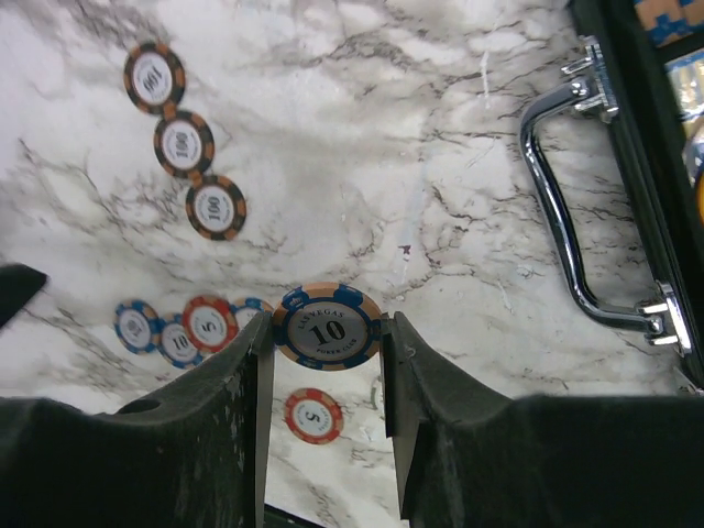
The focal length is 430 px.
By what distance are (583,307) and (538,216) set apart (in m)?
0.049

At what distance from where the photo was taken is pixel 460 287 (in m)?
0.232

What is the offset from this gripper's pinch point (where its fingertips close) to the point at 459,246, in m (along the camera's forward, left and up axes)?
(0.078, -0.060, 0.030)

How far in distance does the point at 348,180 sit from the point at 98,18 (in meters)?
0.176

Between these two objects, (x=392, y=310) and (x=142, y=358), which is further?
(x=142, y=358)

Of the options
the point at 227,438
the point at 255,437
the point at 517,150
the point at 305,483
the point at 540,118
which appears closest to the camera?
the point at 227,438

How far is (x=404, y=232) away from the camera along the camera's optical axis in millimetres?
233

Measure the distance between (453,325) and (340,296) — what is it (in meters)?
0.114

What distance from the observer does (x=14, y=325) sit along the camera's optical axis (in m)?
0.334

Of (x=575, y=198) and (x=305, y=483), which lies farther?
(x=305, y=483)

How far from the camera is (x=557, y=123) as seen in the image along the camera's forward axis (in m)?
0.200

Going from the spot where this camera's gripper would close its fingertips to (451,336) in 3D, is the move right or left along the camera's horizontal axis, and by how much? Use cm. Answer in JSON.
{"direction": "right", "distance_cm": 5.9}

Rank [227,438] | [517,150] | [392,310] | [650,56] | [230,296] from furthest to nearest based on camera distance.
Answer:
[230,296]
[392,310]
[517,150]
[650,56]
[227,438]

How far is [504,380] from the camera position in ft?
0.784

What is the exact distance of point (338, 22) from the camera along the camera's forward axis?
0.214 meters

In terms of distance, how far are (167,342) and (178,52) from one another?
184 millimetres

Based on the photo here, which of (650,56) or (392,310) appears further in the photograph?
(392,310)

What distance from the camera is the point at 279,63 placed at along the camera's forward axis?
227 millimetres

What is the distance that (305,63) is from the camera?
0.223 m

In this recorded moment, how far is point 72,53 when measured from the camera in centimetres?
25.9

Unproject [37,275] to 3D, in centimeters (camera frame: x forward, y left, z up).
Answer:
(18.9, 14.1, -0.4)

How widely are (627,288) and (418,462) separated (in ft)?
0.615

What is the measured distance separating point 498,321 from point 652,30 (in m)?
0.142

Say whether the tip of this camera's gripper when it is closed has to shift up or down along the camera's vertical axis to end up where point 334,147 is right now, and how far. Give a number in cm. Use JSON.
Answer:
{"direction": "up", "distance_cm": 8.3}

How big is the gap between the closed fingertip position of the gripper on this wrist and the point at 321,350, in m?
0.013

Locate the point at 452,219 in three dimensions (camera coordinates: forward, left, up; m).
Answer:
(0.224, -0.050, 0.025)

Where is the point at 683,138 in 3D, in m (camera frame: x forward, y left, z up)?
(0.158, -0.122, 0.048)
